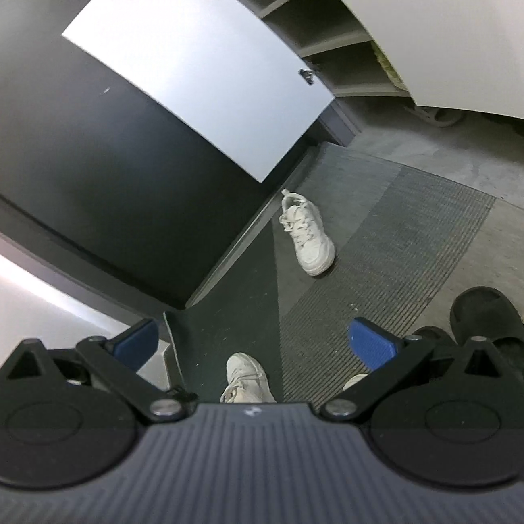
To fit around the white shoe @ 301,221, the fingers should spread 10 cm.
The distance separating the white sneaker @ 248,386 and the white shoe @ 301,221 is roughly 46 cm.
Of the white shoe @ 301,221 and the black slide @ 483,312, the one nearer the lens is the black slide.
